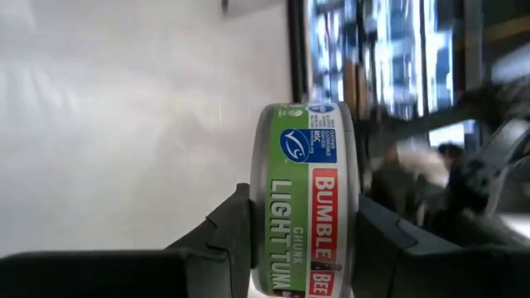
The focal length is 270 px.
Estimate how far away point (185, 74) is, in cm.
24.0
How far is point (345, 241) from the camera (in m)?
0.081
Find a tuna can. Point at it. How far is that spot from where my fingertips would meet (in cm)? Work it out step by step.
Where the fingertips would meet: at (292, 198), depth: about 11.0 cm
Tuna can: at (304, 176), depth: about 8.3 cm
Forward = object depth - fingertip depth = 8.3 - 11.0 = -2.7 cm
Right of the fingertips: about 0.1 cm
Down from the fingertips: about -1.1 cm
Total distance = sqrt(forward^2 + right^2 + down^2) = sqrt((-2.7)^2 + 0.1^2 + (-1.1)^2) = 2.9 cm
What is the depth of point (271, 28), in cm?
44.1
